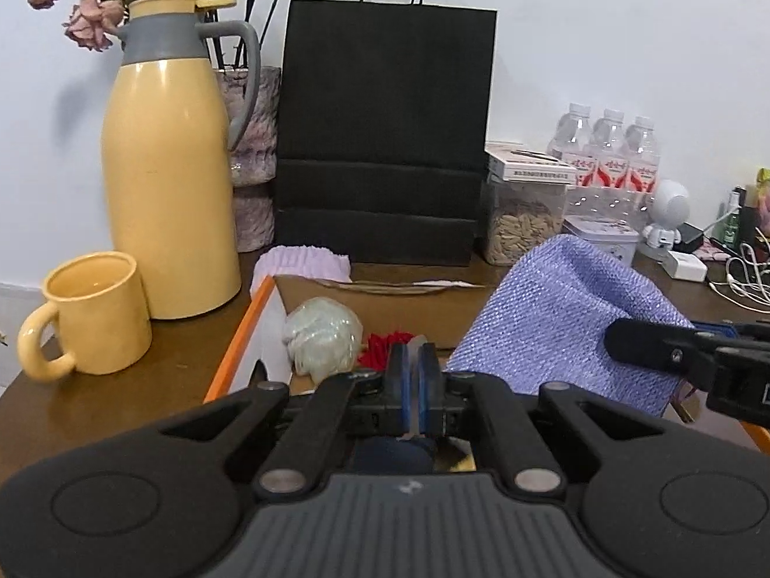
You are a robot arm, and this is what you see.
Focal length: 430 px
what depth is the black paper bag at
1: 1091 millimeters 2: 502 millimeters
2
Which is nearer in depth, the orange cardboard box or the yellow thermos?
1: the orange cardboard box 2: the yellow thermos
1
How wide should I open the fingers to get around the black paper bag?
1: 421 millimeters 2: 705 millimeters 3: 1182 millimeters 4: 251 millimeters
4
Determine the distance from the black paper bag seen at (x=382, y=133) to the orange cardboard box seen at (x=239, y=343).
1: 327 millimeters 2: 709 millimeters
1
